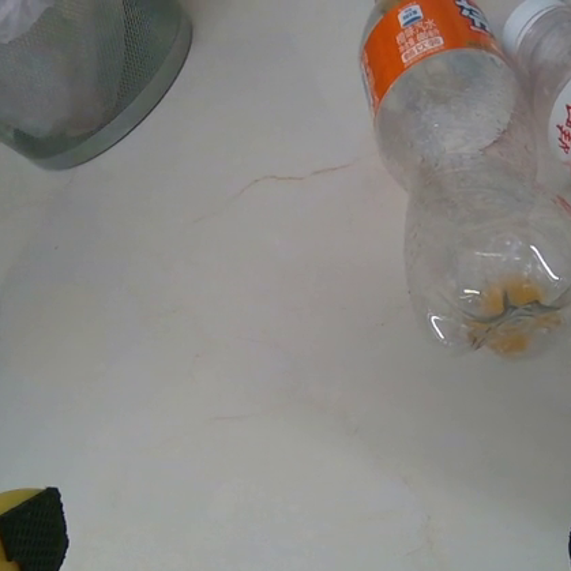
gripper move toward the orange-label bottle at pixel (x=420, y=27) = Right: 4.8 cm, up: 8.6 cm, forward: 21.6 cm
